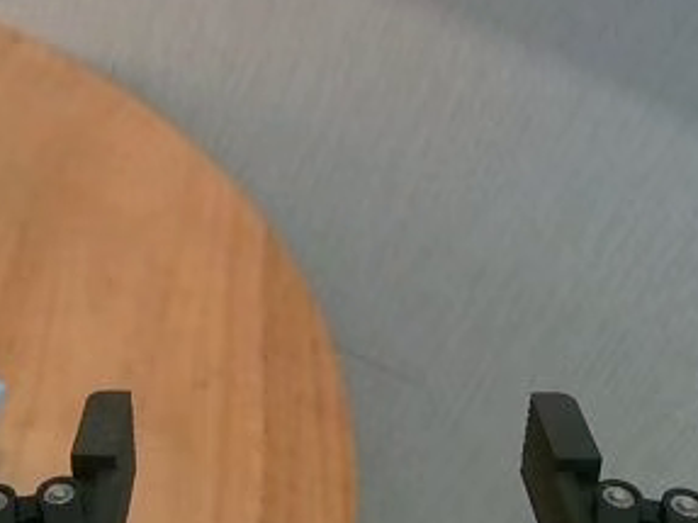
ok so pixel <54, 336> and pixel <631, 152>, which one is further away from the camera in this shot
Tell me briefly.

Out of pixel <54, 336> and pixel <631, 152>, the one further from the camera is pixel <631, 152>.

Would you say pixel <37, 400> or pixel <363, 344> is farther from the camera? Tell me briefly.

Between pixel <37, 400> and pixel <363, 344>, the object deeper in the scene is pixel <363, 344>.

Now find how far pixel <37, 400> is from pixel <631, 152>. Tell me briefly.

Straight-line distance, pixel <631, 152> to pixel <37, 400>: 0.348 m.

is the camera less than 0.2 m away from pixel <565, 414>
Yes or no?

Yes

how far away is pixel <54, 336> from pixel <402, 305>
Tell me briefly.

Taking depth into account, pixel <402, 305> and pixel <54, 336> are 0.283 m apart.

farther from camera: pixel <113, 135> or pixel <402, 305>? Tell me briefly.

Comparing how far pixel <113, 135> and pixel <402, 305> are from the camera, the farther is pixel <402, 305>.

From pixel <363, 344>, how far is pixel <565, 414>? Tell me briefly.

The distance separating pixel <363, 344> and pixel <565, 414> is roughly 0.465 m.

